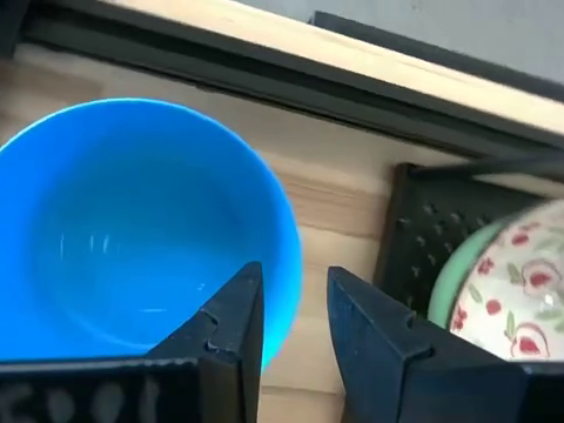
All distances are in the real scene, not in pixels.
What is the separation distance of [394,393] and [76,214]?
5.70 inches

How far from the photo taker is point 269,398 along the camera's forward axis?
0.621 feet

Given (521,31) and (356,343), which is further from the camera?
(521,31)

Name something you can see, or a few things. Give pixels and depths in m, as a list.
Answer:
- blue bowl (121,235): 0.166 m

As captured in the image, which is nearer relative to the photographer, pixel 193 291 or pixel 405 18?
pixel 193 291

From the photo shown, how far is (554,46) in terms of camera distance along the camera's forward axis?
113.8cm

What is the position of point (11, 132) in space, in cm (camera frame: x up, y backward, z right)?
(3.5, -15.9, -11.8)

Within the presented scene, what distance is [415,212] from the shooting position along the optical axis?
0.633 feet

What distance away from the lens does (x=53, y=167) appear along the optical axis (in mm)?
139

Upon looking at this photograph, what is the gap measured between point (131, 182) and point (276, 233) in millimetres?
67

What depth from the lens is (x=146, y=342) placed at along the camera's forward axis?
169mm

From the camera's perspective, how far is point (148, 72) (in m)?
0.168

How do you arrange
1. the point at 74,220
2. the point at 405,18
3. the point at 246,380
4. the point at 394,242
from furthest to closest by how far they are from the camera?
the point at 405,18 > the point at 394,242 > the point at 74,220 > the point at 246,380

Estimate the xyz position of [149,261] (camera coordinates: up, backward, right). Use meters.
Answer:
(-0.023, -0.170, -0.060)

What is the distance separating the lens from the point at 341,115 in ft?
0.574

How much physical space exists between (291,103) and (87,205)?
99mm

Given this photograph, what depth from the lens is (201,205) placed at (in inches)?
6.65

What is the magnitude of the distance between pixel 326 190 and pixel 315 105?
0.042 m
